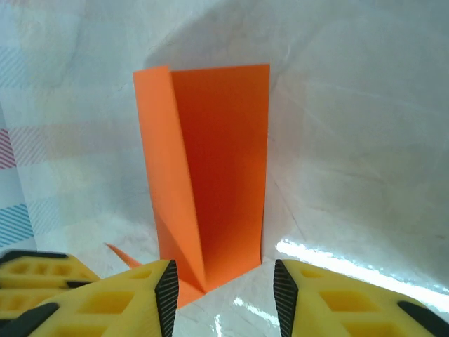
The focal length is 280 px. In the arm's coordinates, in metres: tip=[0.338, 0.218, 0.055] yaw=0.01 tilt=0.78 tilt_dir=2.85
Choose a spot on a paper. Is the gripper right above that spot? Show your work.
Paper: at (203, 119)
Where the gripper would land: (294, 228)
Offset right in the image ≈ -0.024 m
Offset up in the image ≈ 0.049 m
Image right, in the arm's axes = (cos(yaw), sin(yaw)) = (cos(0.01), sin(0.01)) = (1.000, 0.010)
Image up, in the arm's axes = (-sin(yaw), cos(yaw)) = (-0.010, 1.000)
Move = offset right * image right + offset up * image up = -0.024 * (1.000, 0.010) + 0.049 * (-0.010, 1.000) = (-0.024, 0.049) m
New position = tip + move = (0.338, 0.218) + (-0.024, 0.049) = (0.314, 0.267) m
Length of the move = sqrt((-0.024)^2 + 0.049^2) = 0.055 m
Lined up (within 0.02 m)? 0.055 >= 0.02, so no
